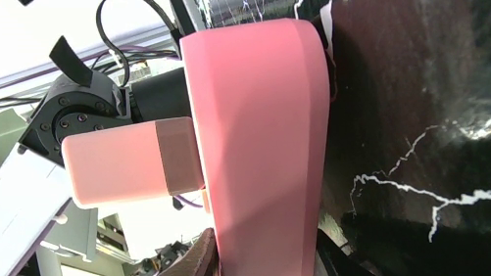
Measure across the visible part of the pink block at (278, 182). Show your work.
Actual size ≈ 2.9 cm
Edges: (208, 194), (322, 175)
Size in the image = √((322 - 208)² + (194 - 175)²) = 116 px
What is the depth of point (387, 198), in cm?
8.8
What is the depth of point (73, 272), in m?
3.591
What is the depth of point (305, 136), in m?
0.088
